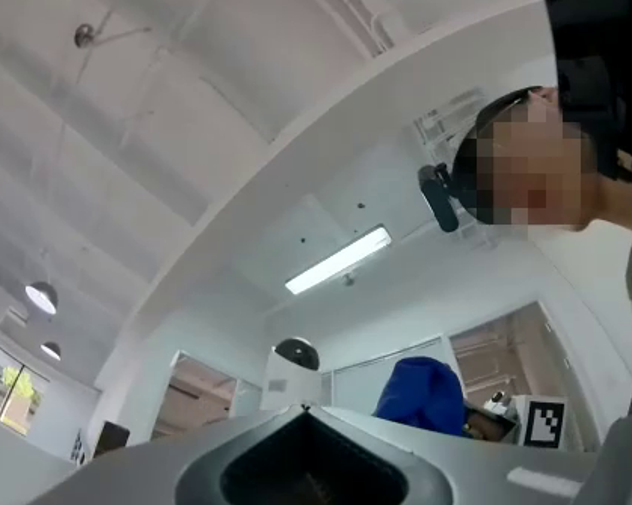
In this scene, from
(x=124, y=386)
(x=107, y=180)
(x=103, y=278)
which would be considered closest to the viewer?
(x=124, y=386)

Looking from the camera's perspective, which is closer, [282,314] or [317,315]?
[317,315]

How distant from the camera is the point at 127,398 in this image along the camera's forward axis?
5.111 feet

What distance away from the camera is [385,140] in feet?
7.379

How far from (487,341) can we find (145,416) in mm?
4857

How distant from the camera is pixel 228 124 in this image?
2175mm

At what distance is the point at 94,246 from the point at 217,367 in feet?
9.290

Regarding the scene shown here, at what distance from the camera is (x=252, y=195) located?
0.989 m

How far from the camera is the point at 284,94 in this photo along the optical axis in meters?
2.024

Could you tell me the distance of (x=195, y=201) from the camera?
2.668 m

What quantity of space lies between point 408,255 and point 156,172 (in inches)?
131.41

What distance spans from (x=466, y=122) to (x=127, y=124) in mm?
3428

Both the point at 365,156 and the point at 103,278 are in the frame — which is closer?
the point at 365,156

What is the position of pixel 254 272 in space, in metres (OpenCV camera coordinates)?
(-0.934, 0.281, 3.369)

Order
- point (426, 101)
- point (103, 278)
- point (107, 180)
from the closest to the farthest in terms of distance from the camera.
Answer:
point (426, 101), point (107, 180), point (103, 278)

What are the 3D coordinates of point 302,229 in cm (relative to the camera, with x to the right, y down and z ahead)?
(-17.1, -29.2, 294.0)

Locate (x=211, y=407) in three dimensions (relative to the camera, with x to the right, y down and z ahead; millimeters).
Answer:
(-2518, 3643, 4310)

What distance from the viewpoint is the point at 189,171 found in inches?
96.44

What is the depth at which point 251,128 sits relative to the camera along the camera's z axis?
220.9 cm

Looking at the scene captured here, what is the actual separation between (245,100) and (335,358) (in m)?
2.948

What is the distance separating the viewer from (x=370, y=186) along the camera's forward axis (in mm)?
2544

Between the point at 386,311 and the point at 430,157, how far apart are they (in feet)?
5.646
